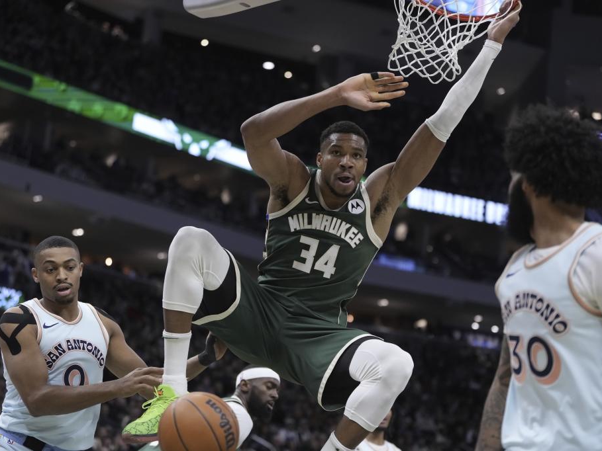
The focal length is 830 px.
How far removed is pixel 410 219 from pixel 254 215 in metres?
6.86

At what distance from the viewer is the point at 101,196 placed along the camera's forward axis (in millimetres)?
21914

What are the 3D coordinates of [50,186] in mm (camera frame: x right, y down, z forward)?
(-6363, -982, 21059)

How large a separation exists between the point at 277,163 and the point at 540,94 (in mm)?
27891

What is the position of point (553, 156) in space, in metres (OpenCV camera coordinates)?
(0.93, -0.25, 3.04)

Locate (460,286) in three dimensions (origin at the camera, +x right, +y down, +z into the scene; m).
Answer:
(5.27, 2.00, 27.38)

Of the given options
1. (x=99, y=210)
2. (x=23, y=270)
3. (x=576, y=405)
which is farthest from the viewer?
(x=99, y=210)

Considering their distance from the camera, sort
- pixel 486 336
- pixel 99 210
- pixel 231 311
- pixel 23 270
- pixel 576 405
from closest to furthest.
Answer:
pixel 576 405
pixel 231 311
pixel 23 270
pixel 99 210
pixel 486 336

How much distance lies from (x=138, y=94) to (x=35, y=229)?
5.25 meters

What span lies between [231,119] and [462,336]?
35.5 ft

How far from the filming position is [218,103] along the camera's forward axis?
28.7 metres

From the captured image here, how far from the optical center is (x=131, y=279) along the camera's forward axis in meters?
21.1

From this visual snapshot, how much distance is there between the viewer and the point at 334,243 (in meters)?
4.84

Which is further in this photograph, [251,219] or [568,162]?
[251,219]

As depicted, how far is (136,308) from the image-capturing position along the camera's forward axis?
21.5 metres

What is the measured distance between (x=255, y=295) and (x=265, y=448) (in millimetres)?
11237

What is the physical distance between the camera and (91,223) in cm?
2326

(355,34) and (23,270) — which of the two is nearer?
(23,270)

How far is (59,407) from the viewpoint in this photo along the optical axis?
478cm

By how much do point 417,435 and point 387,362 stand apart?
19362 mm

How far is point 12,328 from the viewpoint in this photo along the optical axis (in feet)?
16.5

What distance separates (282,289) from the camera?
4.92 metres

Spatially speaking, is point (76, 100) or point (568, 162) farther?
point (76, 100)
